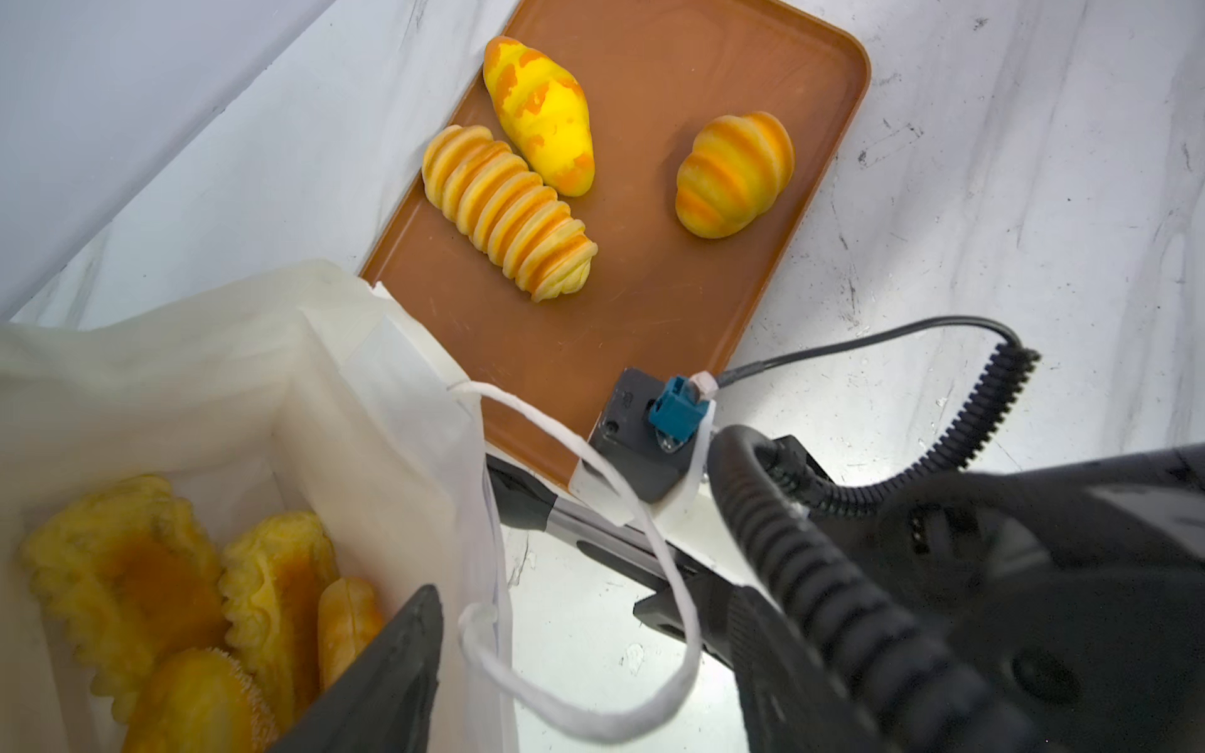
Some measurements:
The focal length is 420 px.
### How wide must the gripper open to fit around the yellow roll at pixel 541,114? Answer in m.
0.064

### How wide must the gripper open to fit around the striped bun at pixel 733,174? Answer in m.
0.067

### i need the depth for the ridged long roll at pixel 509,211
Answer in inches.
11.2

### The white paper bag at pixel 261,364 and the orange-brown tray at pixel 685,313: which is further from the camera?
orange-brown tray

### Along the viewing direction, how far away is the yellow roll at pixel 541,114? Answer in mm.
299

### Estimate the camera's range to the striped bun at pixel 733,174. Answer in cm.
27.8

